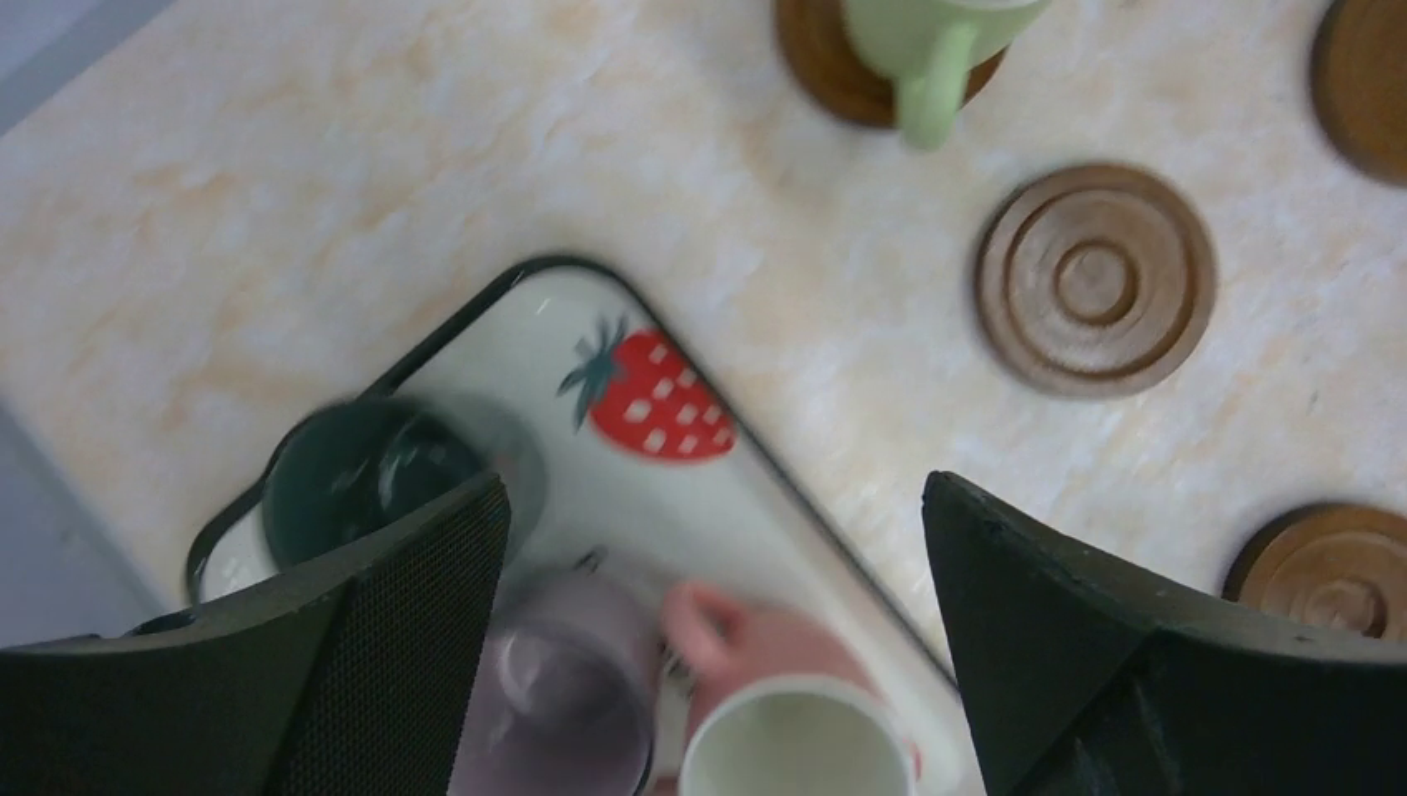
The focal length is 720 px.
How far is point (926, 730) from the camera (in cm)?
35.1
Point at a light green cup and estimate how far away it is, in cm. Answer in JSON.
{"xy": [921, 40], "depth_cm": 25.5}
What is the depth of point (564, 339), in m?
0.339
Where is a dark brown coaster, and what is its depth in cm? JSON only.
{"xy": [1097, 266], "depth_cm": 33.2}
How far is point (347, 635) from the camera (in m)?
0.083
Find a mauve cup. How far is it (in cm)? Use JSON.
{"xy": [559, 722], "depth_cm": 34.0}
